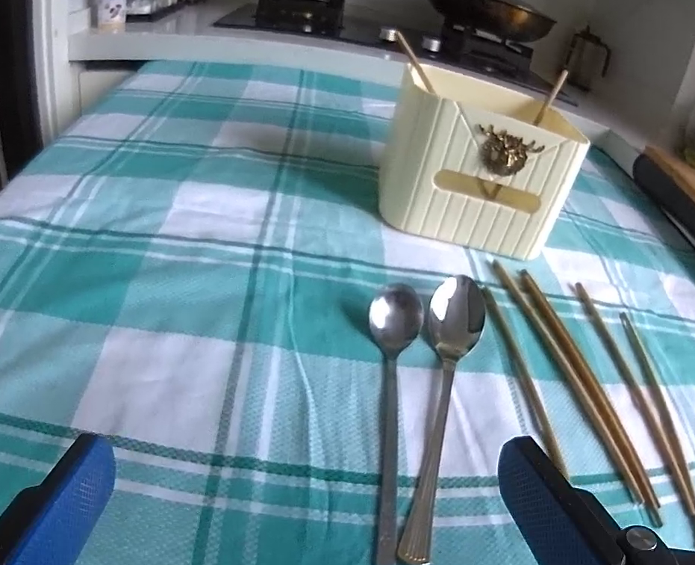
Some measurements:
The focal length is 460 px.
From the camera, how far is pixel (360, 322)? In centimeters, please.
30.3
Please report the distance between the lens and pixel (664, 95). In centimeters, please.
85.3
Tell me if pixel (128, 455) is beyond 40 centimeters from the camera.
No.
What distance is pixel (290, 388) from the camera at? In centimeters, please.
25.0
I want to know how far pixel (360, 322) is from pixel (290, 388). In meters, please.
0.074
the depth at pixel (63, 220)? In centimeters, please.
32.0
